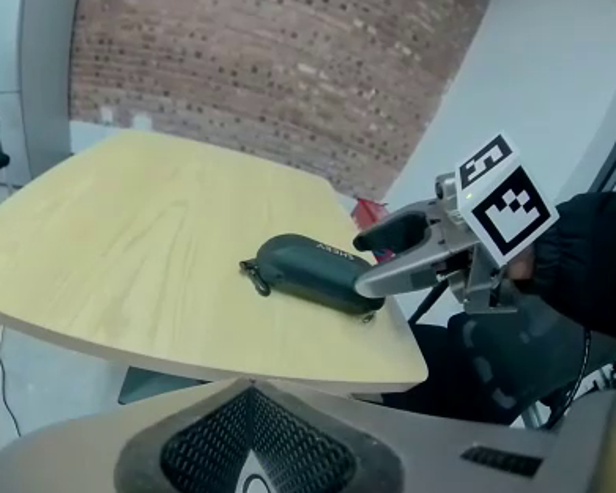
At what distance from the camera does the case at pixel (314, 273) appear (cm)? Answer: 25 centimetres
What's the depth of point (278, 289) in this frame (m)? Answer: 0.26 metres
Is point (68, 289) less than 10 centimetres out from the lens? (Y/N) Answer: N
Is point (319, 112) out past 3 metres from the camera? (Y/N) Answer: N
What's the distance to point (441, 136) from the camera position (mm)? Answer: 1592 millimetres
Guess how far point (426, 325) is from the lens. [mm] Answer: 900 millimetres
